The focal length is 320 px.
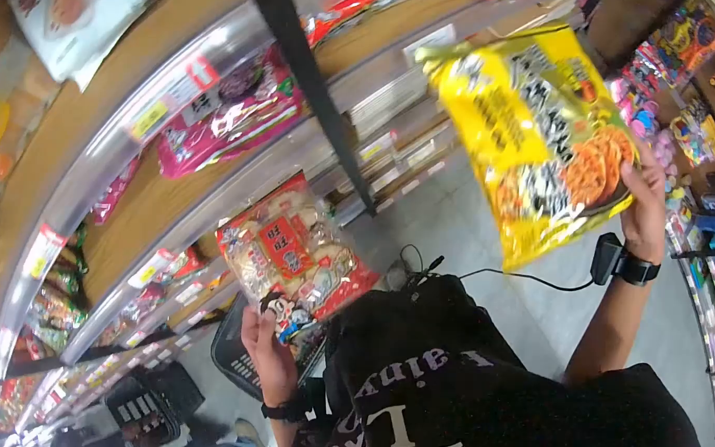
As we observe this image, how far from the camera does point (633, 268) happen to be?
299 mm

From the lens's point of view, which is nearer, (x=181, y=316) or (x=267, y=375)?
(x=267, y=375)

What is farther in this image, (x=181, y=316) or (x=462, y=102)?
(x=181, y=316)

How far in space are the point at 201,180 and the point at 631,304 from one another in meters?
0.642

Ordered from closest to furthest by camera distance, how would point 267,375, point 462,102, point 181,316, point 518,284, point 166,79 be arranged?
point 166,79 < point 462,102 < point 267,375 < point 181,316 < point 518,284

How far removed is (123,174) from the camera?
463 mm

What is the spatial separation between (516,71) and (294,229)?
0.355m

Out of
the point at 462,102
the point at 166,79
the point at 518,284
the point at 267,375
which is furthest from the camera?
the point at 518,284

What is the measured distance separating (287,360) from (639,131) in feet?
6.242

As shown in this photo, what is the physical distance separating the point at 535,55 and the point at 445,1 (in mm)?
210

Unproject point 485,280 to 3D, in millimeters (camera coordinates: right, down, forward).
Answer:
(622, 284, 1469)

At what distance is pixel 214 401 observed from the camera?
5.140 ft

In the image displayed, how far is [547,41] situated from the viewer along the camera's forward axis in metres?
0.275

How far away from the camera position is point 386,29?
1.348ft

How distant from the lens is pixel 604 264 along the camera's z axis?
0.328m

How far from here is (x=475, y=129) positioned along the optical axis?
0.314 m

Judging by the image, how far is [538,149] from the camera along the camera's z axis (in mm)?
279

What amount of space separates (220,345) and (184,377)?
92.7 centimetres

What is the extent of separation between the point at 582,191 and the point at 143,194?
642 millimetres

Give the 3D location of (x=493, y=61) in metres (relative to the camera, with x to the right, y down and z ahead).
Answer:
(0.141, -0.172, 0.287)

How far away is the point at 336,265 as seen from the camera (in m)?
0.432

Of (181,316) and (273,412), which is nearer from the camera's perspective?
(273,412)

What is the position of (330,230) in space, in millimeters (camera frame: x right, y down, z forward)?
(-39, 10, 462)
